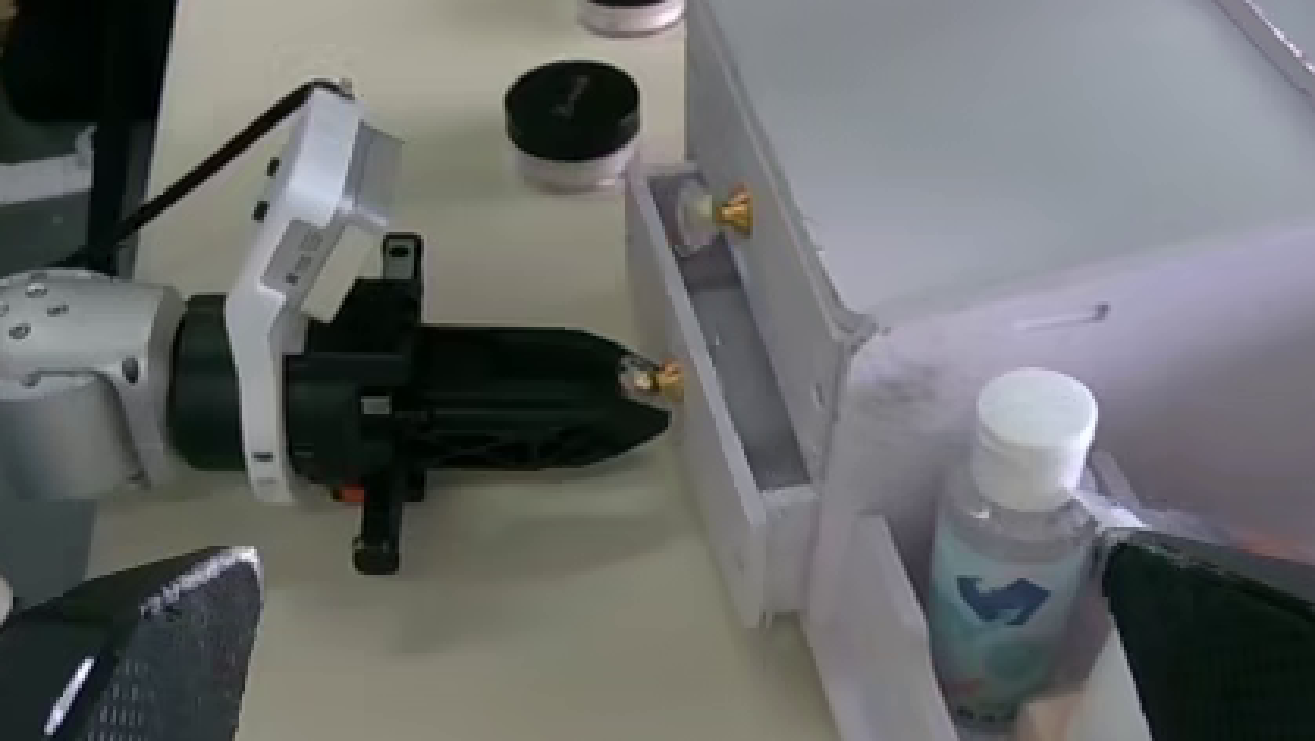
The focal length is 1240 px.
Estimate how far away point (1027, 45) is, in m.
0.31
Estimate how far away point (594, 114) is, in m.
0.47
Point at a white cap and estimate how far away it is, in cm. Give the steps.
Pixel: (1037, 416)
Edge pixels: (1029, 511), (1040, 373)
Span in pixels = √((1040 - 1029)² + (511 - 373)²) = 138 px
Real span ≈ 2.7 cm
Depth = focal length · real span / span in pixels = 1240 · 2.7 / 138 = 24.3 cm
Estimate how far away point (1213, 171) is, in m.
0.27
